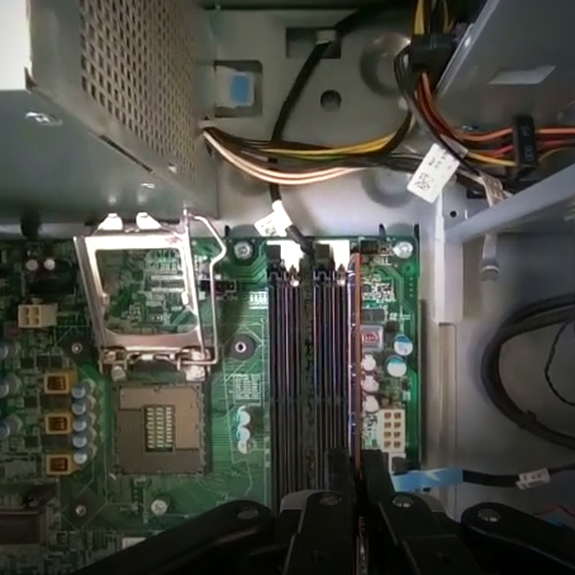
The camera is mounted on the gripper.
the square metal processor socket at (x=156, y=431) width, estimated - 3.9 centimetres.
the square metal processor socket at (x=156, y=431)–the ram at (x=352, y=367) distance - 9.4 centimetres.
